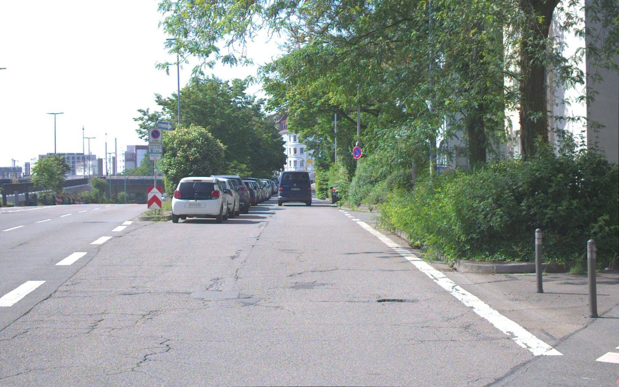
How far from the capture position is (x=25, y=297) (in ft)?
43.6

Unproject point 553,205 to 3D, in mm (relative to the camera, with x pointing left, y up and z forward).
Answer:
(-3982, -262, 17876)

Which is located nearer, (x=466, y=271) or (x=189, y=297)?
(x=189, y=297)

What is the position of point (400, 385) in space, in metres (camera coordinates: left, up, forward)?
(-0.67, -1.39, 7.88)

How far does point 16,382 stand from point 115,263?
33.9ft

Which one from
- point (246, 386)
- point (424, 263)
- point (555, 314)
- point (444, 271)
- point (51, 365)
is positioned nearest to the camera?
point (246, 386)

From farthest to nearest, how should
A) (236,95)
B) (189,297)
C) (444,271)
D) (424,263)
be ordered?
(236,95), (424,263), (444,271), (189,297)

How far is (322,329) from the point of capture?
10.7 meters

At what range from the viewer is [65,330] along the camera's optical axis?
10.5 metres

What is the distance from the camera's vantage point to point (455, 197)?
1847cm

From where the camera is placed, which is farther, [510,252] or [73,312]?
[510,252]

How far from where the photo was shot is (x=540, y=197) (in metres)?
18.0

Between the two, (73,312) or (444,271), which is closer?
(73,312)

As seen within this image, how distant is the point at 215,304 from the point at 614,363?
5.21 meters

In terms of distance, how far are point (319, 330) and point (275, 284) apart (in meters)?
4.43

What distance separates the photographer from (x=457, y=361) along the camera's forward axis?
8.88 metres

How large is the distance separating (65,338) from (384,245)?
13.9 metres

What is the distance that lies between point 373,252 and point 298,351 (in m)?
11.6

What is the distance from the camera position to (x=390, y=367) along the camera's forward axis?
8.65 metres

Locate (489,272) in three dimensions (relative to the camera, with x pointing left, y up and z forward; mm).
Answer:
(-2780, -1252, 16876)

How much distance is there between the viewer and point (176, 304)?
1275cm

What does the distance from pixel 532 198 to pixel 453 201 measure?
1.35 metres

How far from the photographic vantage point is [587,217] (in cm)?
1767
